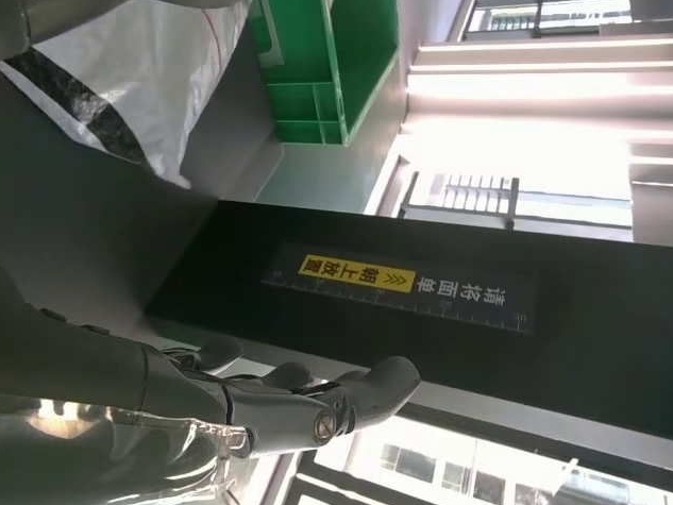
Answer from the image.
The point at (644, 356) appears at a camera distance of 28.5 cm.
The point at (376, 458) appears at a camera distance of 299.9 cm.
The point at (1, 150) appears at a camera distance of 24.5 cm.
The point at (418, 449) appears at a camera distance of 297.9 cm.
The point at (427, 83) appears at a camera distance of 400.1 cm.
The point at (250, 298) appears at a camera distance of 36.1 cm.
